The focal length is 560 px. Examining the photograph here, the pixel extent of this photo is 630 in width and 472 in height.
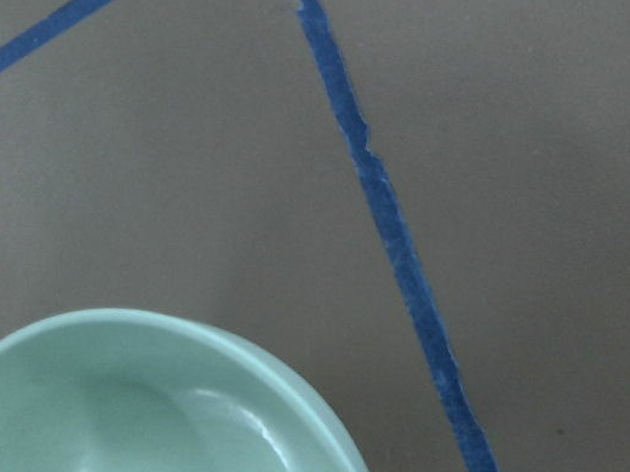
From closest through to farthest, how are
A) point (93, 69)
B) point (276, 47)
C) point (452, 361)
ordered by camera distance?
point (452, 361) → point (276, 47) → point (93, 69)

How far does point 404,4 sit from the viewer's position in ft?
0.619

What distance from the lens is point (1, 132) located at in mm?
248

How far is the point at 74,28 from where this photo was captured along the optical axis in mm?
235

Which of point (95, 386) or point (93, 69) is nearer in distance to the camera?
point (95, 386)

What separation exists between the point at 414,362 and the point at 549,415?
0.147 feet

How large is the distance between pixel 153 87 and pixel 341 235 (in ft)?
0.315

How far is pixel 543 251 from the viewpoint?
0.174 meters

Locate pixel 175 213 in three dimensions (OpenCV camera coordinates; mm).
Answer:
(-54, -9, 219)

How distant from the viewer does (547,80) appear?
173 mm

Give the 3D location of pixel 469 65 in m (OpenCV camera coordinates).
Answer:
(0.050, -0.055, 0.181)

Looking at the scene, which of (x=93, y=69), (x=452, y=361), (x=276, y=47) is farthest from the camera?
(x=93, y=69)

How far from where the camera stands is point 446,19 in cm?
18.4

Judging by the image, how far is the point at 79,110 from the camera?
0.768 feet

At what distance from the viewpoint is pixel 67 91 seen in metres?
0.236

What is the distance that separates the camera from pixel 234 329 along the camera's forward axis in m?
0.210

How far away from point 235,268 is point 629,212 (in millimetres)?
133

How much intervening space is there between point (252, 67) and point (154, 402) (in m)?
0.125

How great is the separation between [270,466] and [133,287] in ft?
0.291

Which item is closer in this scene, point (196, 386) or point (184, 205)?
point (196, 386)

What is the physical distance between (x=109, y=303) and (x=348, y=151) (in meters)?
0.115

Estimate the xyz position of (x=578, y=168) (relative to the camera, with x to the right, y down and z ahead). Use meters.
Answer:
(0.081, -0.021, 0.170)

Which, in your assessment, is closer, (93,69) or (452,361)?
(452,361)
